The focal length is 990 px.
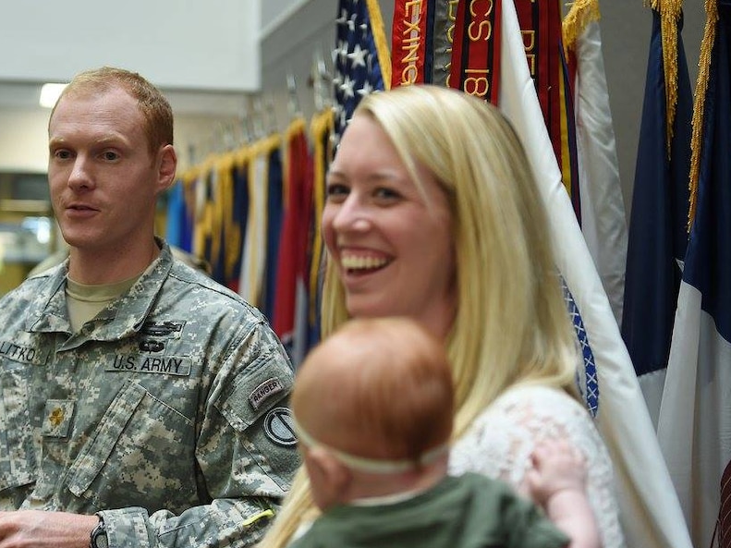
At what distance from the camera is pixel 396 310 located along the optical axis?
107 centimetres

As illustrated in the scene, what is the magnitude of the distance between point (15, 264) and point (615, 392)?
19.3 feet

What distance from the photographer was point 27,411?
70.1 inches

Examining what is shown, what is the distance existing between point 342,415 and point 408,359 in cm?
7

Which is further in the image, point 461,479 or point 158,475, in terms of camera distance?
point 158,475

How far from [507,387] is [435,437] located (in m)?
0.20

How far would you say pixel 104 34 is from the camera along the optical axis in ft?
18.1

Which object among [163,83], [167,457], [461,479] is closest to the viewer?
[461,479]

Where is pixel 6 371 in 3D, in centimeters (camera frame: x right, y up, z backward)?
(-67, -18, -182)

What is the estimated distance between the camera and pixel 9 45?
5.42 metres

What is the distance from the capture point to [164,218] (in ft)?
23.8

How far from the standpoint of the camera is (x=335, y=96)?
2.77 meters

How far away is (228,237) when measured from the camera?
5.46 meters

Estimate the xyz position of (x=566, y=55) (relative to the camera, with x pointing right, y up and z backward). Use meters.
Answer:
(0.42, 0.46, -2.09)

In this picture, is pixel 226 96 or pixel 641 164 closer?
pixel 641 164

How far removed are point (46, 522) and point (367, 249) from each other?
82 cm

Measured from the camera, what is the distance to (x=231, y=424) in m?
1.69

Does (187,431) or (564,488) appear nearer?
(564,488)

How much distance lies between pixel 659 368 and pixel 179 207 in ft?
17.7

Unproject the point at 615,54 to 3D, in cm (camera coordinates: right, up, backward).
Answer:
(67, 59, -266)

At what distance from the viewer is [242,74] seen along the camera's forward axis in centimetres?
582

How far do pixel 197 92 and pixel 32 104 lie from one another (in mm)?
1241

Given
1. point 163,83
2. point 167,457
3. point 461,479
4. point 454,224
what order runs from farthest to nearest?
point 163,83, point 167,457, point 454,224, point 461,479
